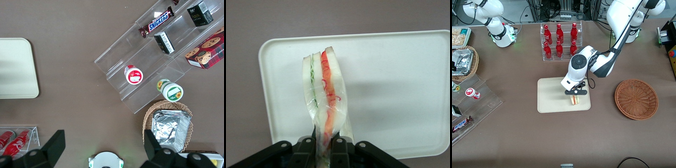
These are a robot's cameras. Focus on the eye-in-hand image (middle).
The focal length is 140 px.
measured depth of the tray at (401, 88) (cm):
29
the sandwich at (325, 95) range from camera (cm):
14
pixel (280, 51) vs pixel (444, 120) nearer camera:
pixel (280, 51)
lens-to-pixel (235, 115) distance (cm):
28
nearer item, pixel (265, 153) vs pixel (293, 107):
pixel (265, 153)
pixel (395, 102) distance to camera (cm):
29
estimated depth of pixel (240, 53) (cm):
26
estimated 3D distance, the tray at (401, 88) to the sandwich at (325, 95) (cm):
20
